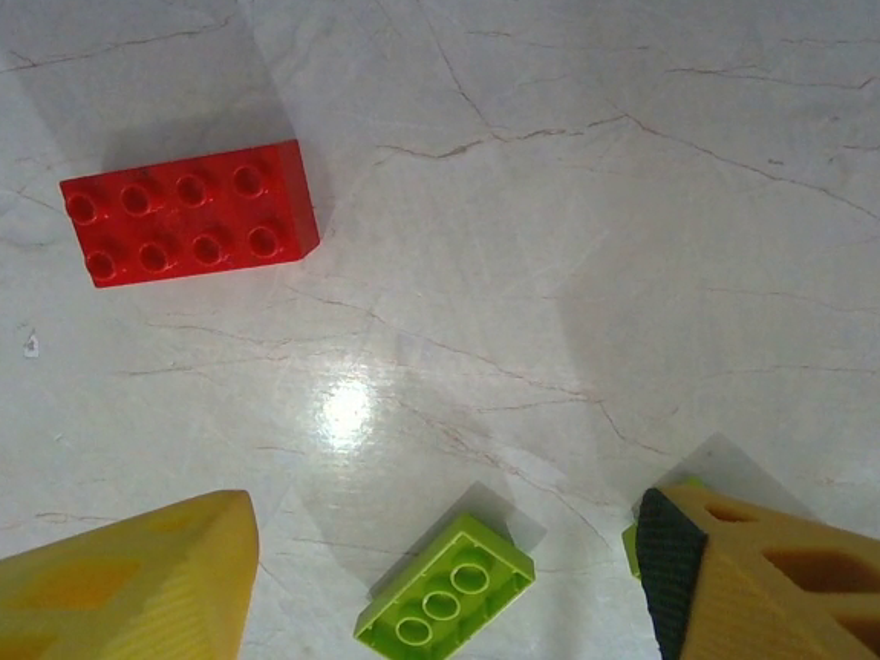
**Would shifting the green brick at (470, 571) to the right, in the camera's view, reduce its clearance from the red studded plastic brick at (222, 212)?
A) no
B) yes**
A) no

**Which way, right or left in the camera's view, would the green brick at (470, 571) move if kicked on the side turned toward the red studded plastic brick at (222, 212)?
A) left
B) right**
B) right

